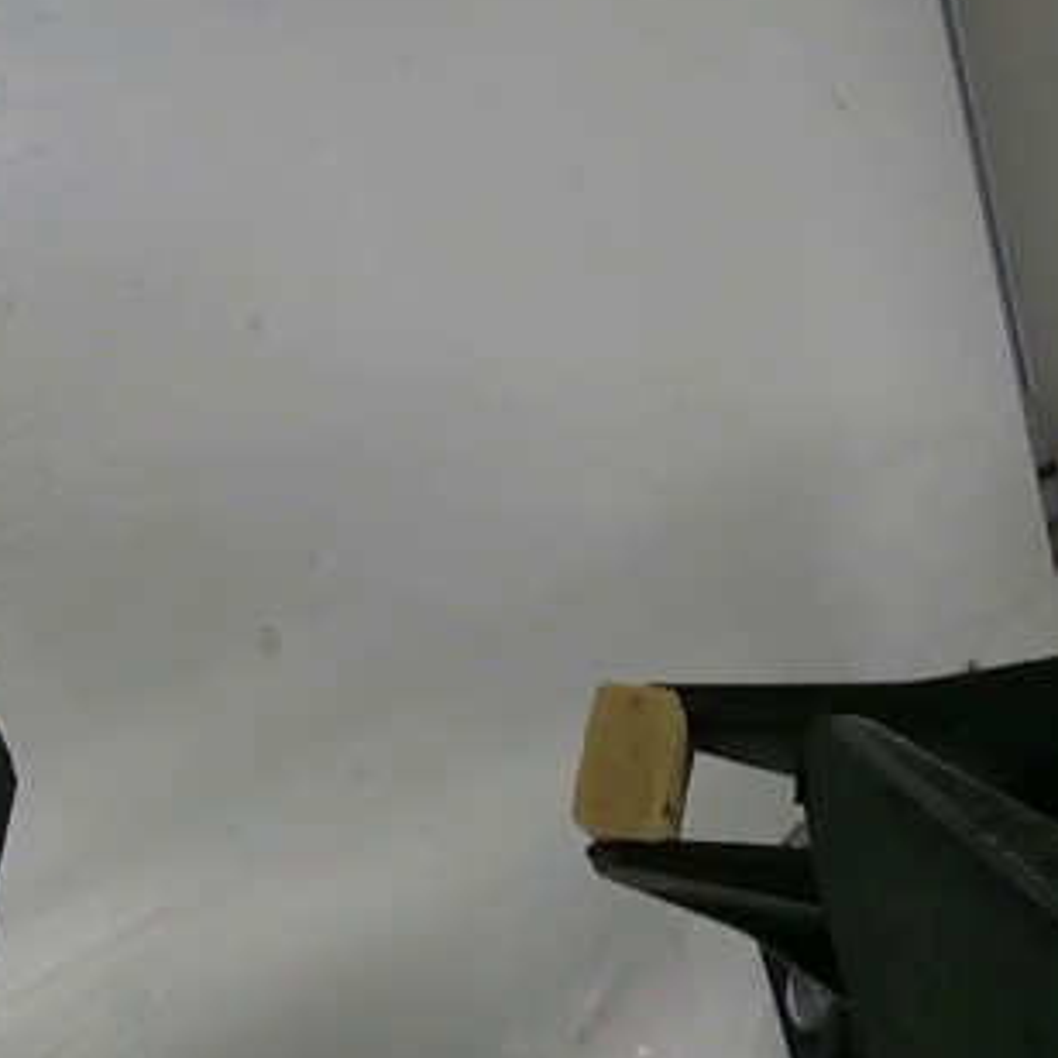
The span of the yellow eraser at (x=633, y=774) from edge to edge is 0.016 meters.
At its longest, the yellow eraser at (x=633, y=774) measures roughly 0.023 meters.
